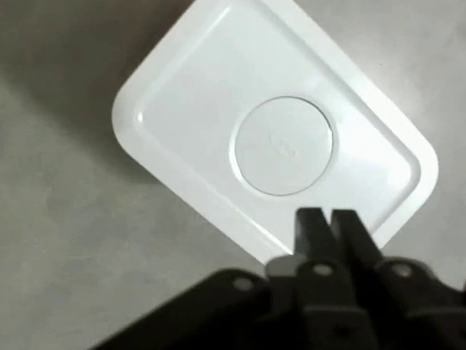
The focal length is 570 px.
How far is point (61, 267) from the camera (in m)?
0.453
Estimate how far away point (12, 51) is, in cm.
39.8
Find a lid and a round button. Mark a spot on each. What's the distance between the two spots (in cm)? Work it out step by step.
Lid: pixel (200, 111), depth: about 26.9 cm
Round button: pixel (283, 145), depth: about 27.9 cm
Offset in the image plane: about 4.3 cm
Depth offset = 27.9 - 26.9 = 1.0 cm
Distance = sqrt(offset in the image plane^2 + depth offset^2) = sqrt(4.3^2 + 1.0^2) = 4.4 cm
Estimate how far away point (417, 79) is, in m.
0.460
